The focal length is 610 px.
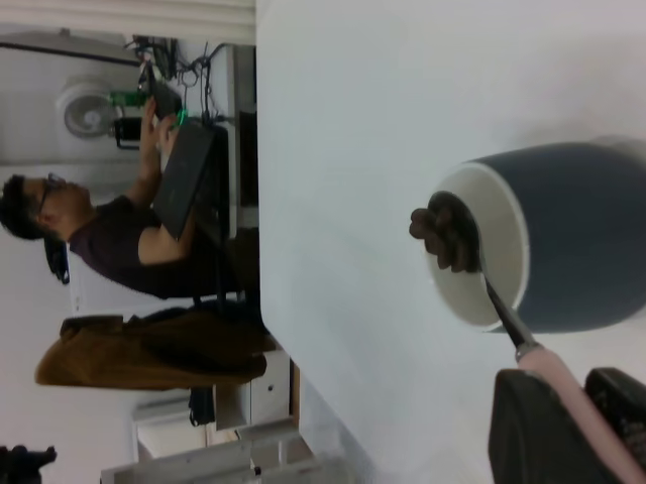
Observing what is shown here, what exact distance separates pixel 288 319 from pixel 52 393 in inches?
112.91

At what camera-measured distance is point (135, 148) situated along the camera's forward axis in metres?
2.50

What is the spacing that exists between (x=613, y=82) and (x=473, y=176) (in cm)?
9.4

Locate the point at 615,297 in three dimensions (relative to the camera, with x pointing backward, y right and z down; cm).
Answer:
(-27.3, 13.1, 2.2)

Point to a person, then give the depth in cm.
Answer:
(121, 237), 187.0 cm

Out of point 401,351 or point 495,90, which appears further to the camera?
point 401,351

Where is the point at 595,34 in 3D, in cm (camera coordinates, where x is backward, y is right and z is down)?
(-31.1, 13.9, -10.7)

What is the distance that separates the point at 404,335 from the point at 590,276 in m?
0.28

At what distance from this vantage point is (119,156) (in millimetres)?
2684

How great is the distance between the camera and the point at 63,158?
2.63 meters

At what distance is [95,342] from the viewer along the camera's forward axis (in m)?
1.91

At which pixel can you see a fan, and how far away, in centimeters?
(86, 109), 254.2 centimeters

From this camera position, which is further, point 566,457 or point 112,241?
point 112,241

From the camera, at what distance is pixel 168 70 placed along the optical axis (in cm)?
179.8

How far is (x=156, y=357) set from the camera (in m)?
1.94

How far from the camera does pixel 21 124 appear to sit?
2530 mm

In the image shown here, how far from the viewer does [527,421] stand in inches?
3.98

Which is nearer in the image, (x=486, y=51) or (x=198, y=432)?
(x=486, y=51)

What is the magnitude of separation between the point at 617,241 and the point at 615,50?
0.10m
